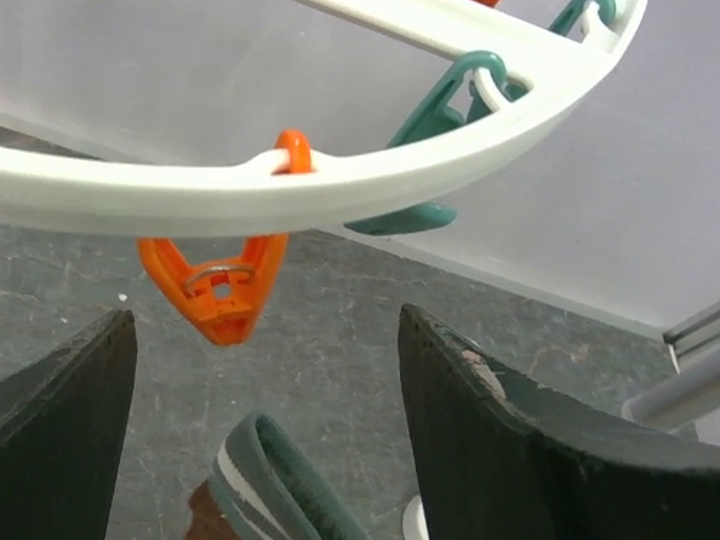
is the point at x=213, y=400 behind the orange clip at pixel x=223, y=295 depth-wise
Yes.
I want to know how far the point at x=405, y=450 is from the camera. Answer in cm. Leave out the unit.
57.6
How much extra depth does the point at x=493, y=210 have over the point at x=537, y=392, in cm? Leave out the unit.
58.7
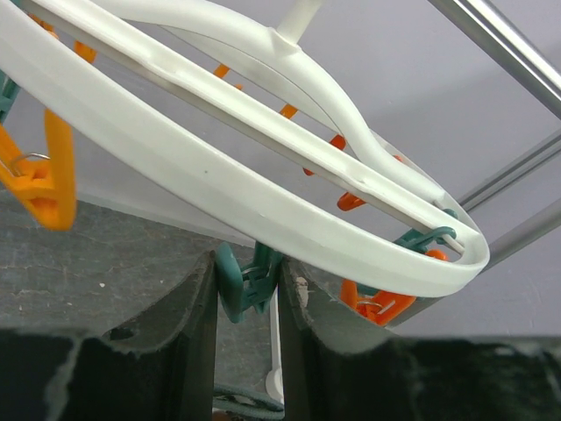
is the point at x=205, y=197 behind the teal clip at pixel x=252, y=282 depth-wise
No.
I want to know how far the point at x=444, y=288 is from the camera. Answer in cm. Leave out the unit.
14.8
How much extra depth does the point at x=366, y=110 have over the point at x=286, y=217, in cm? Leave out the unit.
54.4
